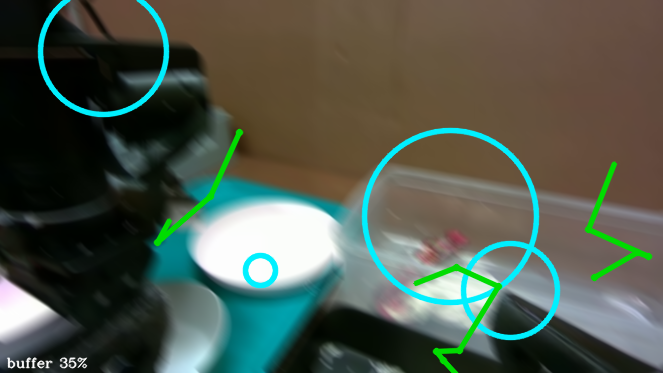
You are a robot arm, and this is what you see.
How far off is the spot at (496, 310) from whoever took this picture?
9.2 centimetres.
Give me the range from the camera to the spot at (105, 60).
18.3 centimetres.
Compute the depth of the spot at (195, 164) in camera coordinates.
61.1 centimetres.
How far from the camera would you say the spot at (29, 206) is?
18.0 centimetres.
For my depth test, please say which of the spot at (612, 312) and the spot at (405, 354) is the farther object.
The spot at (612, 312).
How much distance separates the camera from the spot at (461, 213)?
39.8 centimetres.
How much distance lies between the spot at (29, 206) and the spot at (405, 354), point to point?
27.5 centimetres.
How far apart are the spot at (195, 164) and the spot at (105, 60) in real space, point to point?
44.6 centimetres.
